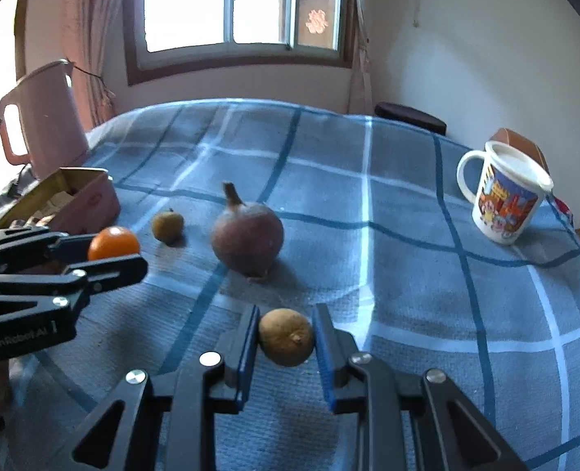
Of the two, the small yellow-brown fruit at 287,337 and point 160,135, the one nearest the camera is the small yellow-brown fruit at 287,337.
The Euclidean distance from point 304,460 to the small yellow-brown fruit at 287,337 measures 2.6 inches.
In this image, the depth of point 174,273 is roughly 6.6 inches.
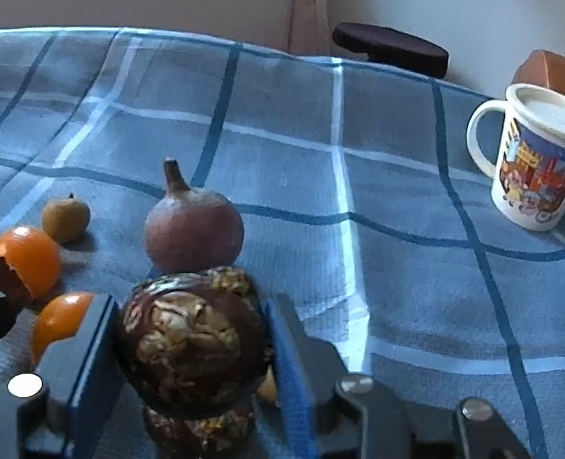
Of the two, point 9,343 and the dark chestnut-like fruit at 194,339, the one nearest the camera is the dark chestnut-like fruit at 194,339.
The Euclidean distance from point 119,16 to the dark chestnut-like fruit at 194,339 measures 61.3 inches.
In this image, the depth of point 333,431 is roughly 2.9 inches.
